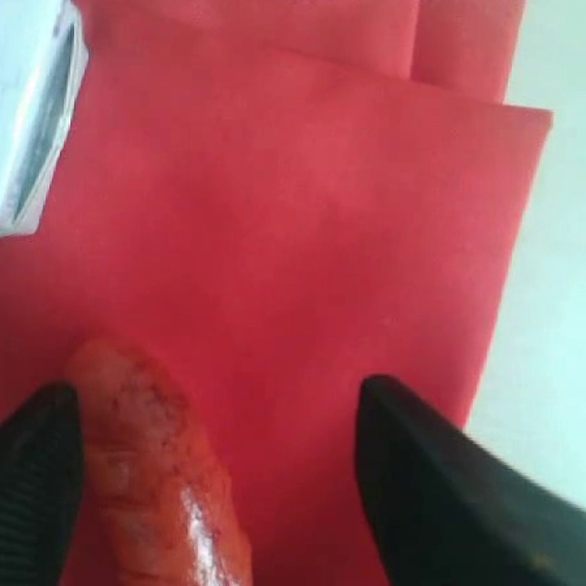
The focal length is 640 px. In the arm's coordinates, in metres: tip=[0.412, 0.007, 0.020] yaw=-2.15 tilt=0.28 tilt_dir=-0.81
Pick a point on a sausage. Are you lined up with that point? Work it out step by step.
Sausage: pixel (160, 482)
Where the gripper would land: (206, 382)
Gap right in the picture ≈ -0.010 m
Gap up in the picture ≈ -0.015 m
Picture right, in the arm's axes = (cos(yaw), sin(yaw)) = (cos(-2.15), sin(-2.15)) = (-0.547, -0.837)
Picture up, in the arm's axes = (-sin(yaw), cos(yaw)) = (0.837, -0.547)
Move = gap right × picture right + gap up × picture up = -0.010 × (-0.547, -0.837) + (-0.015) × (0.837, -0.547) = (-0.007, 0.017) m
Goal = tip + move = (0.412, 0.007) + (-0.007, 0.017) = (0.405, 0.024) m
Length of the move = √((-0.007)² + 0.017²) = 0.018 m
Lined up (within 0.02 m)? 0.018 < 0.02, so yes
